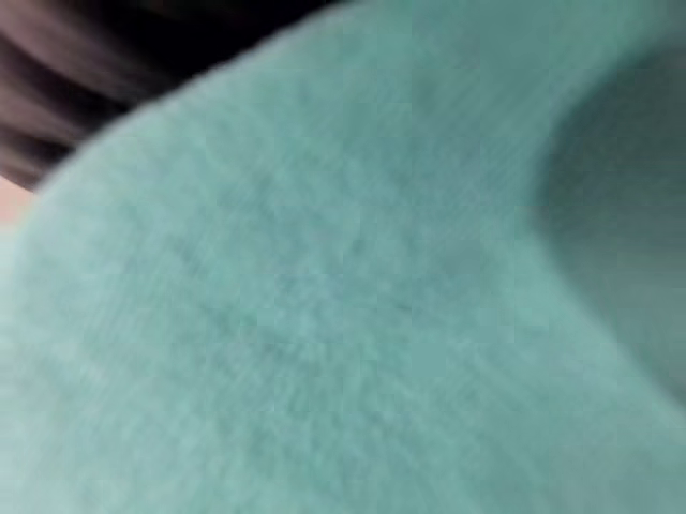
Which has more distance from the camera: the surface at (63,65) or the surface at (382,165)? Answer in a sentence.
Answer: Given the surface at (382,165) and the surface at (63,65), the farther one from the lens is the surface at (63,65).
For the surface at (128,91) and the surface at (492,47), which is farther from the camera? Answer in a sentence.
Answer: Checking the surface at (128,91) against the surface at (492,47), the farther from the camera turns out to be the surface at (128,91).
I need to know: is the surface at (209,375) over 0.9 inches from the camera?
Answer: yes
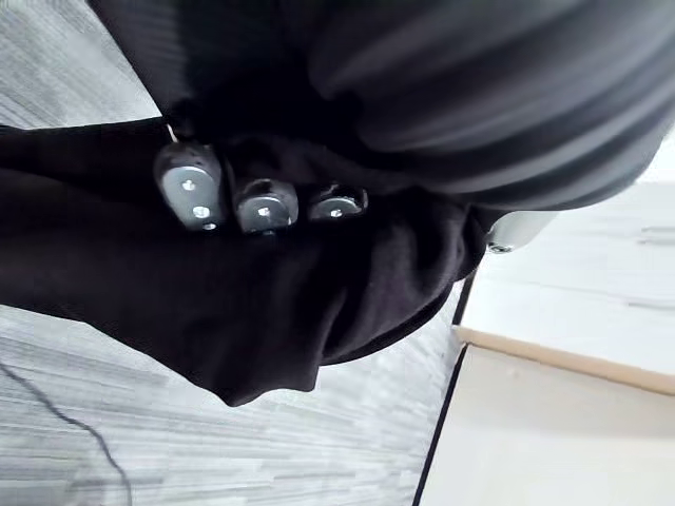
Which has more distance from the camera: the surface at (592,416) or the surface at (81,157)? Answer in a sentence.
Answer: Given the surface at (81,157) and the surface at (592,416), the farther one from the lens is the surface at (592,416).
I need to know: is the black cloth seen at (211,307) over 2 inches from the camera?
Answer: yes
